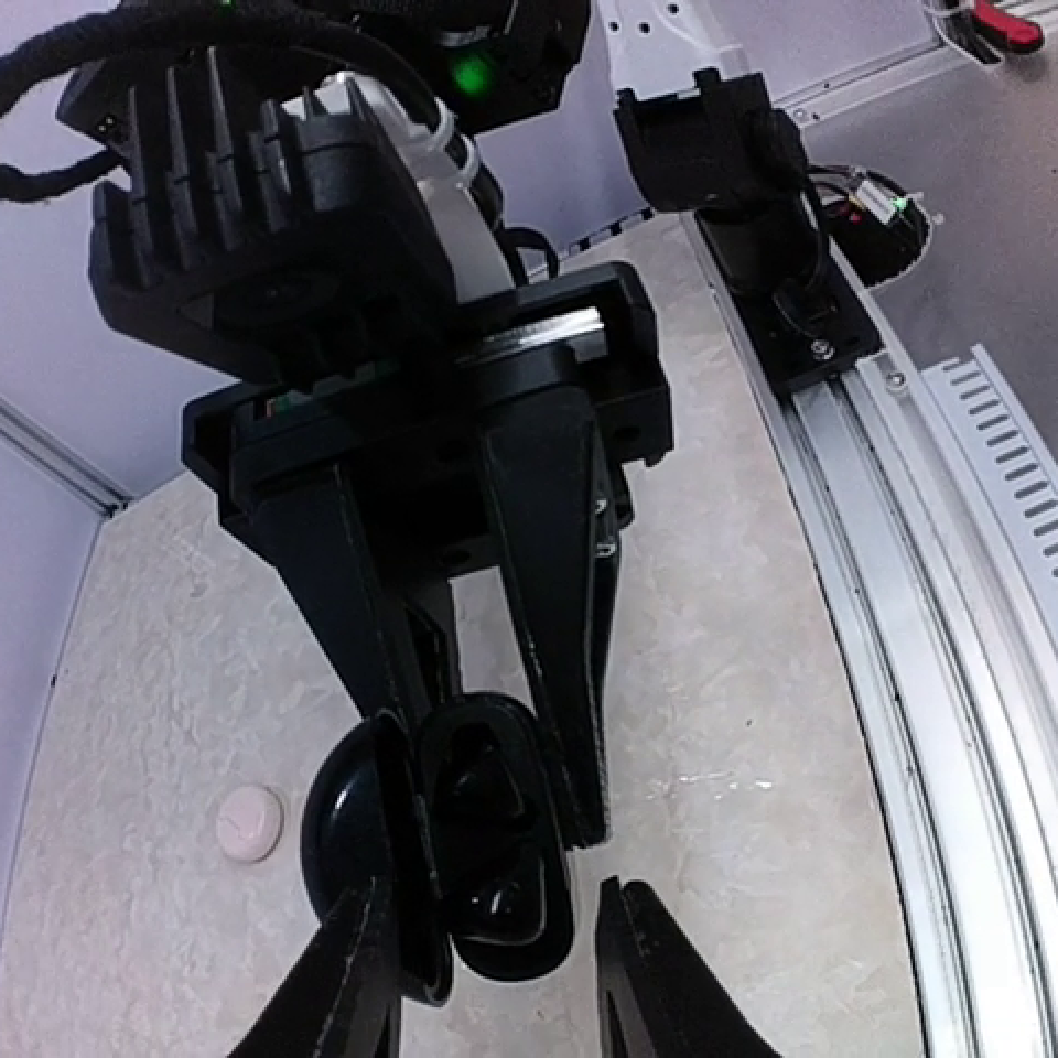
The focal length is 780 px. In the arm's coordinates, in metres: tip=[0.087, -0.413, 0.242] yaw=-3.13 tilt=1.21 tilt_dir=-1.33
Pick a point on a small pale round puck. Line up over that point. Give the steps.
Small pale round puck: at (250, 814)
Spot straight below the gripper: (556, 932)
Gap right in the picture ≈ -0.303 m
Gap up in the picture ≈ 0.128 m
Picture right, in the arm's axes = (cos(yaw), sin(yaw)) = (cos(-3.13), sin(-3.13)) = (-1.000, -0.012)
Picture up, in the arm's axes = (-sin(yaw), cos(yaw)) = (0.012, -1.000)
Move = gap right · picture right + gap up · picture up = -0.303 · (-1.000, -0.012) + 0.128 · (0.012, -1.000) = (0.305, -0.124) m
New position = tip + move = (0.087, -0.413) + (0.305, -0.124) = (0.392, -0.537) m
Length of the move = √(0.305² + (-0.124)²) = 0.329 m
Lined up before moving (within 0.02 m)? 0.329 ≥ 0.02, so no
